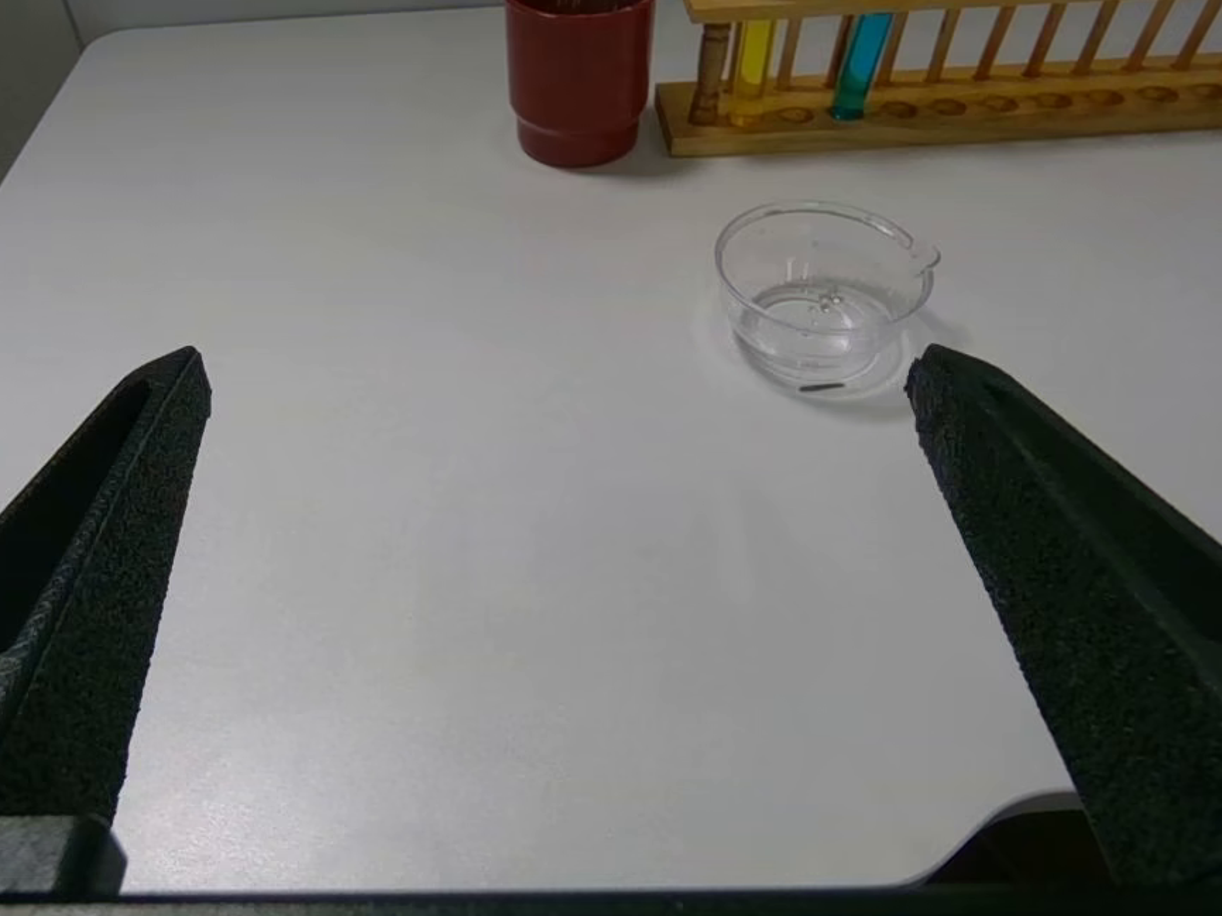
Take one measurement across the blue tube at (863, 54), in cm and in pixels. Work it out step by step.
Physical size ≈ 5.7 cm
Endpoints: (843, 120), (876, 14)
Size in pixels = √((876 − 843)² + (120 − 14)²) = 111 px
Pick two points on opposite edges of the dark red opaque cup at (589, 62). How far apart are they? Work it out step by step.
Physical size ≈ 7.4 cm
Endpoints: (508, 62), (649, 62)
Size in pixels = 649 − 508 = 141 px
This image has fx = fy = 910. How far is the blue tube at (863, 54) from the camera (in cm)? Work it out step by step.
Distance from the camera = focal length × physical size ÷ size in pixels = 910 × 5.7 ÷ 111 = 46.7 cm
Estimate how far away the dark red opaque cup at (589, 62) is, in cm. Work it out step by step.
Distance from the camera = focal length × physical size ÷ size in pixels = 910 × 7.4 ÷ 141 = 47.8 cm
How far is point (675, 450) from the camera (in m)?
0.364
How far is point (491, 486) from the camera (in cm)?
35.6
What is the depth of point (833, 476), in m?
0.351
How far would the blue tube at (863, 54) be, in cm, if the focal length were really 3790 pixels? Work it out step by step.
Distance from the camera = focal length × physical size ÷ size in pixels = 3790 × 5.7 ÷ 111 = 194.6 cm
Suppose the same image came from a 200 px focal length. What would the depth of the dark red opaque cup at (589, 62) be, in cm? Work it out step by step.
Distance from the camera = focal length × physical size ÷ size in pixels = 200 × 7.4 ÷ 141 = 10.5 cm
